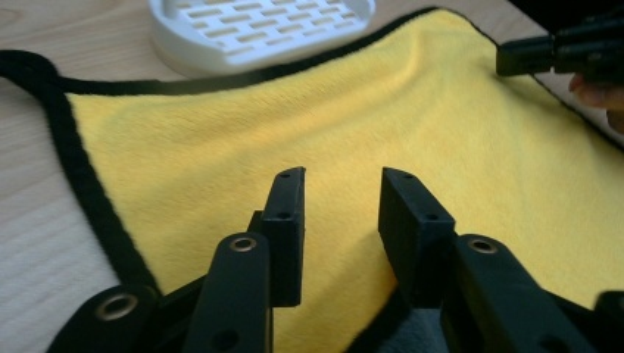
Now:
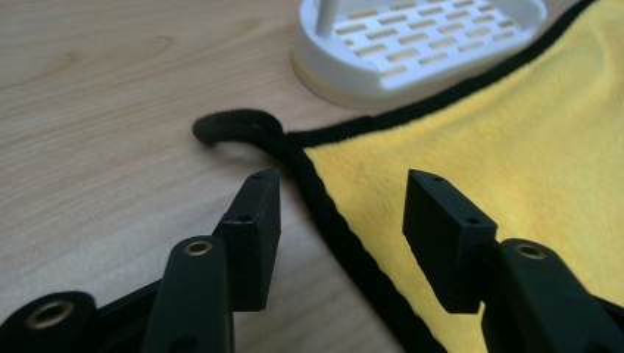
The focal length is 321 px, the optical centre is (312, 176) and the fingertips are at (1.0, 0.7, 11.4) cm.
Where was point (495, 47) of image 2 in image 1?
[336, 33]
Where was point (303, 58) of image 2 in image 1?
[156, 36]
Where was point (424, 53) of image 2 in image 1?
[272, 36]
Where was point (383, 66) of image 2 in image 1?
[232, 46]
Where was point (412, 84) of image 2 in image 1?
[258, 61]
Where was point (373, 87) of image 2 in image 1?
[218, 63]
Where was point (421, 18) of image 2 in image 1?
[274, 7]
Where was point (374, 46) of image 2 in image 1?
[227, 28]
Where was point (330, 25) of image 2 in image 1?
[176, 8]
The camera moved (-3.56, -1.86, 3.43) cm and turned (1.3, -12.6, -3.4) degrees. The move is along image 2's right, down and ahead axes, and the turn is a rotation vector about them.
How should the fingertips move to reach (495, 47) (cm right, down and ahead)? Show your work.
In image 1: (336, 33)
Lens distortion: small
Corrected for the turn = (336, 33) rotated by (-1.3, 12.6, 3.4) degrees = (417, 39)
Shift in x = 417 - 495 = -78 px
Pixels from centre = 417 - 312 = 105 px
Depth = (focal length · move right - pixels from centre · move ahead) / shift = (321 · (-3.56) - 105 · 3.43) / (-78) = (-1142.76 - 360.15) / (-78) = -1502.91 / (-78) = 19.3 cm
Right of the camera ≈ 11.2 cm
Down from the camera ≈ -7.8 cm
Offset = (right, down, depth) - fingertips = (11.2, -7.8, 19.3) - (1.0, 0.7, 11.4) = (10.2, -8.5, 7.9) cm
Would the fingertips close on that exact spot? no
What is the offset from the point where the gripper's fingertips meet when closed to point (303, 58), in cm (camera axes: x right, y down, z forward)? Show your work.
In image 1: (156, 36)
Lens distortion: small
Corrected for the turn = (156, 36) rotated by (-1.3, 12.6, 3.4) degrees = (244, 48)
Shift in x = 244 - 303 = -59 px
Pixels from centre = 244 - 312 = -68 px
Depth = (focal length · move right - pixels from centre · move ahead) / shift = (321 · (-3.56) - (-68) · 3.43) / (-59) = (-1142.76 - (-233.24)) / (-59) = -909.52 / (-59) = 15.4 cm
Right of the camera = (x - centre x) · depth / focal length = (303 - 312) · 15.4 / 321 = -0.4 cm
Down from the camera = (y - centre y) · depth / focal length = (58 - 176) · 15.4 / 321 = -5.7 cm
Offset = (right, down, depth) - fingertips = (-0.4, -5.7, 15.4) - (1.0, 0.7, 11.4) = (-1.4, -6.4, 4.0) cm
Would the fingertips close on that exact spot? no
